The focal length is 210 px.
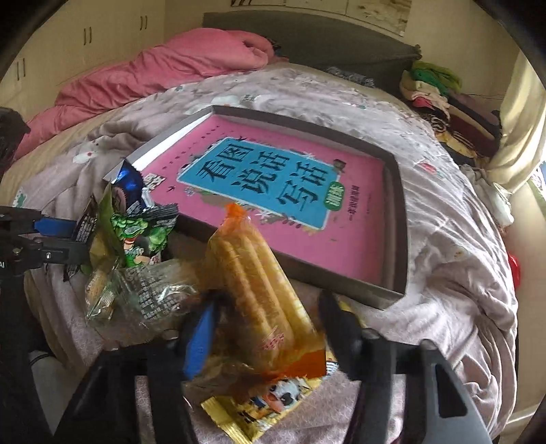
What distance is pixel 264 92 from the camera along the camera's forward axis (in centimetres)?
46.4

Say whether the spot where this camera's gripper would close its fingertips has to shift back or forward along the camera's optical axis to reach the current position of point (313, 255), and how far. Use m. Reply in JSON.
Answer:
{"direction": "forward", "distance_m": 0.041}

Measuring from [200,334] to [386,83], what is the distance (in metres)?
2.08

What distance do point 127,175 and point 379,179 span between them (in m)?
0.28

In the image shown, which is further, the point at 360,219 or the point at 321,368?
the point at 360,219

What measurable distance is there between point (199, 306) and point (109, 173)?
0.639ft

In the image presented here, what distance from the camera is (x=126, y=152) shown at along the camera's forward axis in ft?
0.85

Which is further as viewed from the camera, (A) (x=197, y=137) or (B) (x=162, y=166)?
(A) (x=197, y=137)

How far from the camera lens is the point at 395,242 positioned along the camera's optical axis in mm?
170

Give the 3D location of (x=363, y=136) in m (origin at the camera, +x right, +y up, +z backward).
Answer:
(0.190, 0.208, -0.360)

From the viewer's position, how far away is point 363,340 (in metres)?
0.07

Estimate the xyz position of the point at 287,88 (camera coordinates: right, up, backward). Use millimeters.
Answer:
(51, 449, -510)

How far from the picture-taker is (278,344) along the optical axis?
9.4cm

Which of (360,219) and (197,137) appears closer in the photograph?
(360,219)

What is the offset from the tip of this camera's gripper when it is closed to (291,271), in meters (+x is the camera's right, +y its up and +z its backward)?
(0.013, 0.014, -0.015)

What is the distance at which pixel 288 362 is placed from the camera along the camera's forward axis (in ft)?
0.31

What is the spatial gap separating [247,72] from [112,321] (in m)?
0.94

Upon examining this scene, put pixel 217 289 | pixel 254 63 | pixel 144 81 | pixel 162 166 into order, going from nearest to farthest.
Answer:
pixel 217 289 → pixel 162 166 → pixel 144 81 → pixel 254 63

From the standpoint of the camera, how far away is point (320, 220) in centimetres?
19.3

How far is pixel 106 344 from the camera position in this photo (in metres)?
0.11

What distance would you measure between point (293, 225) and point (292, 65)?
1.76 m

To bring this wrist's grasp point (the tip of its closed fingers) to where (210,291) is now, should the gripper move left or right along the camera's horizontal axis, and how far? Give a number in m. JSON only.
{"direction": "left", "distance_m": 0.034}

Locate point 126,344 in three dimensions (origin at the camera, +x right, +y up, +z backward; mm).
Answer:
(-103, -76, -110)

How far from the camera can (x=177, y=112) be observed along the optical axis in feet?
1.04

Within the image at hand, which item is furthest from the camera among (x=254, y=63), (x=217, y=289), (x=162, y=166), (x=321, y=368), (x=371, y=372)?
(x=254, y=63)

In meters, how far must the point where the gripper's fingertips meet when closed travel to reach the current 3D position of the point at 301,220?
0.09

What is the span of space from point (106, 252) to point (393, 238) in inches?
10.15
